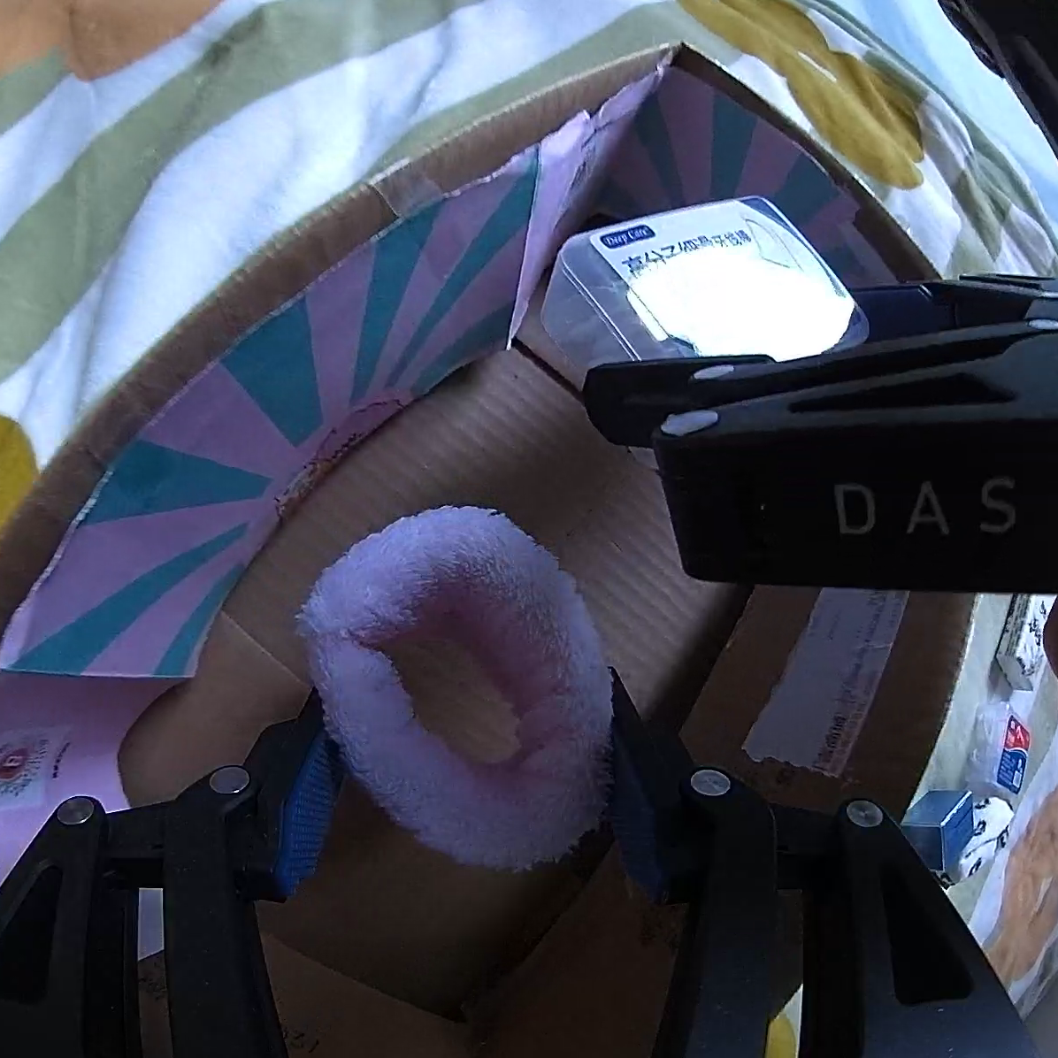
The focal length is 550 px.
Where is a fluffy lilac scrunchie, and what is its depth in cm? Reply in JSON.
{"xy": [463, 577], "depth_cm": 9.6}
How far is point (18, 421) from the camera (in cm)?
16.0
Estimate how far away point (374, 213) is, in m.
0.09
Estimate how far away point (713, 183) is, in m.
0.16
